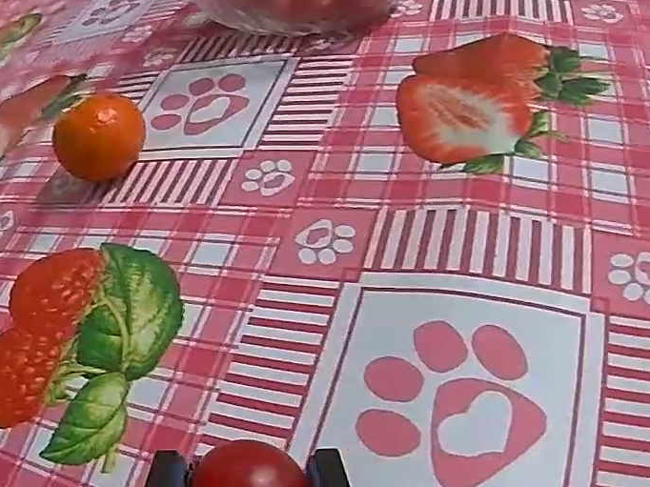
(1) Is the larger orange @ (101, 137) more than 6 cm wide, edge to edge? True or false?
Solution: false
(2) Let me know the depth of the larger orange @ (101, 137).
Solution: 0.217 m
